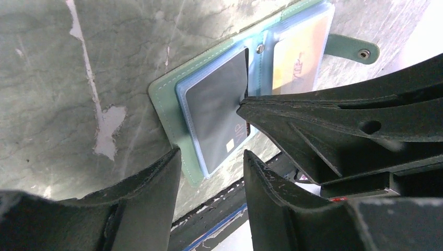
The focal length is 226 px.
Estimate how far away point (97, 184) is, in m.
0.126
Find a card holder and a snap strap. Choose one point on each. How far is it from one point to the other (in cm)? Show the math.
Card holder: at (166, 104), depth ≈ 12.7 cm
Snap strap: at (347, 48), depth ≈ 20.1 cm
Offset in the image plane ≈ 15.6 cm
Depth offset = 20.1 - 12.7 = 7.4 cm
Straight-line distance = √(offset in the image plane² + depth offset²) = √(15.6² + 7.4²) = 17.3 cm
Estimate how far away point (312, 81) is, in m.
0.201
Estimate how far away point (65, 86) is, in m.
0.089
